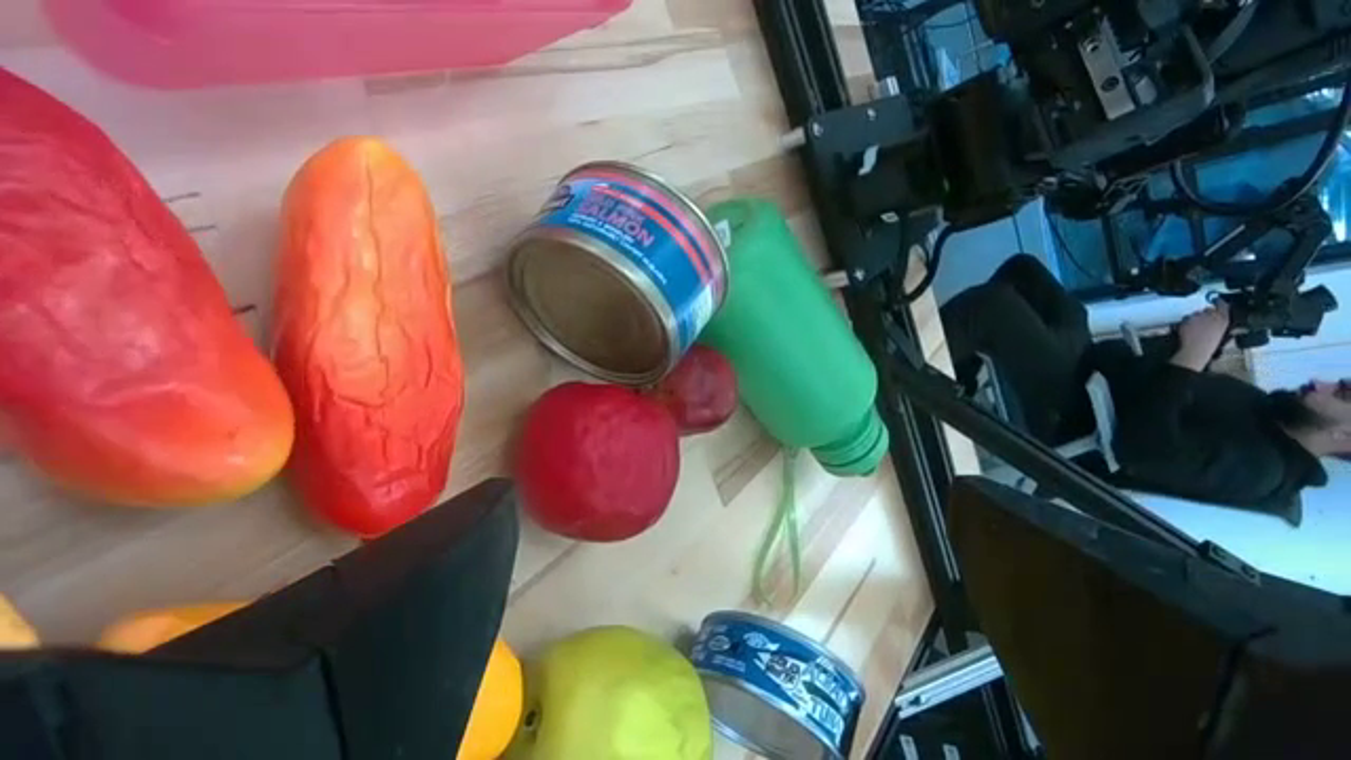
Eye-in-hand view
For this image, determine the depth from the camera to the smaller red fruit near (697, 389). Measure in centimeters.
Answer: 32.2 cm
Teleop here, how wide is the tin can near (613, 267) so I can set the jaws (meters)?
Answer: 0.076 m
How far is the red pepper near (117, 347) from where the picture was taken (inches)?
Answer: 5.8 in
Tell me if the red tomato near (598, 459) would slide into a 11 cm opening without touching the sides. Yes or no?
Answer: yes
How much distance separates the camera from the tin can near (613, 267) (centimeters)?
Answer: 24.7 cm
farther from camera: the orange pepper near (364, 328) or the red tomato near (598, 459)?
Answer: the red tomato
